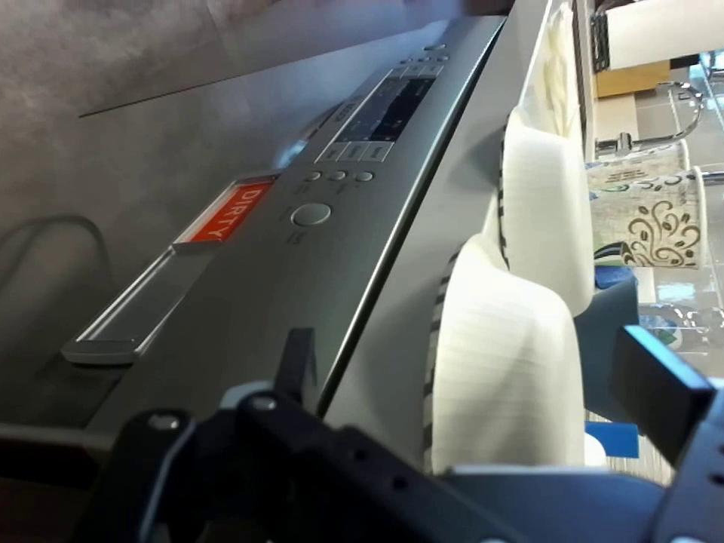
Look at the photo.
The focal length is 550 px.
* **farthest of the spot at (698, 480) and the dishwasher seen at (268, 308):** The dishwasher seen at (268, 308)
* **measured depth of the red DIRTY sign seen at (236, 210):** 348 mm
* **camera proximity the spot at (464, 350) vs the spot at (633, 196):** The spot at (464, 350)
* **sensor-to-spot at (702, 136) distance:** 1375 mm
* **true distance the dishwasher seen at (268, 308) to the red DIRTY sign seen at (236, 210):** 122 mm
* **depth to the spot at (422, 93):** 427 mm
